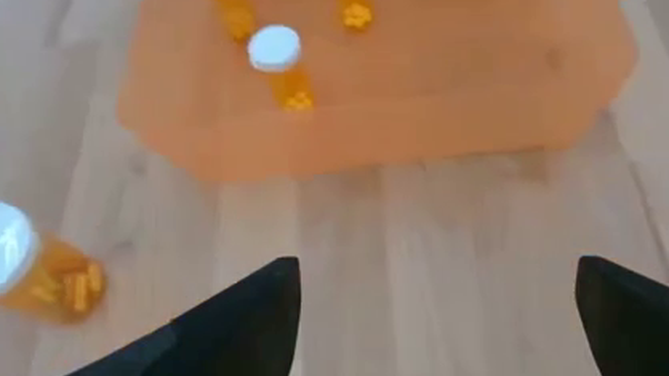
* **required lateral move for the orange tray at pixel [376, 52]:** Left.
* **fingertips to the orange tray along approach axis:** 25 cm.
